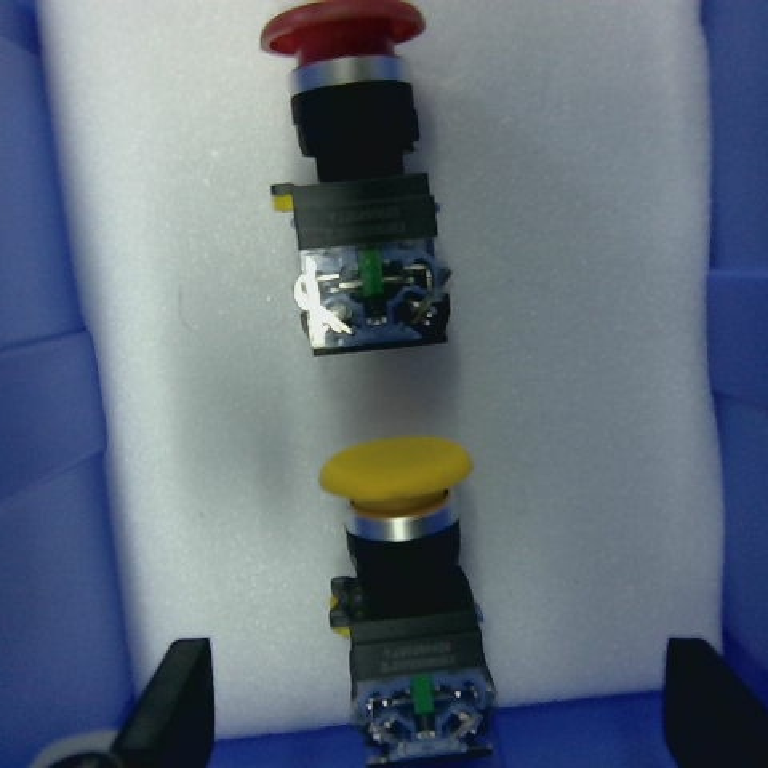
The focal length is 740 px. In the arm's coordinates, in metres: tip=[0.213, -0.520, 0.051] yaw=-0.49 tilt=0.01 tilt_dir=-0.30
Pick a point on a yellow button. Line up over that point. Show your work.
Yellow button: at (402, 592)
Going straight down, the gripper lands at: (439, 612)
Offset right in the picture ~ -0.008 m
Offset up in the picture ~ 0.005 m
Picture right, in the arm's axes = (cos(yaw), sin(yaw)) = (cos(-0.49), sin(-0.49)) = (0.882, -0.471)
Picture up, in the arm's axes = (-sin(yaw), cos(yaw)) = (0.471, 0.882)
Move = offset right * picture right + offset up * picture up = -0.008 * (0.882, -0.471) + 0.005 * (0.471, 0.882) = (-0.005, 0.008) m
New position = tip + move = (0.213, -0.520) + (-0.005, 0.008) = (0.208, -0.512) m
Length of the move = sqrt((-0.005)**2 + 0.008**2) = 0.009 m
Lined up already (within 0.02 m)? 0.009 < 0.02, so yes
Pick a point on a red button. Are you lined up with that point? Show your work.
Red button: at (352, 178)
Going straight down, the gripper lands at: (439, 612)
Offset right in the picture ~ -0.018 m
Offset up in the picture ~ 0.104 m
Picture right, in the arm's axes = (cos(yaw), sin(yaw)) = (cos(-0.49), sin(-0.49)) = (0.882, -0.471)
Picture up, in the arm's axes = (-sin(yaw), cos(yaw)) = (0.471, 0.882)
Move = offset right * picture right + offset up * picture up = -0.018 * (0.882, -0.471) + 0.104 * (0.471, 0.882) = (0.033, 0.100) m
New position = tip + move = (0.213, -0.520) + (0.033, 0.100) = (0.246, -0.420) m
Length of the move = sqrt(0.033**2 + 0.100**2) = 0.105 m
Lined up (within 0.02 m)? 0.105 >= 0.02, so no
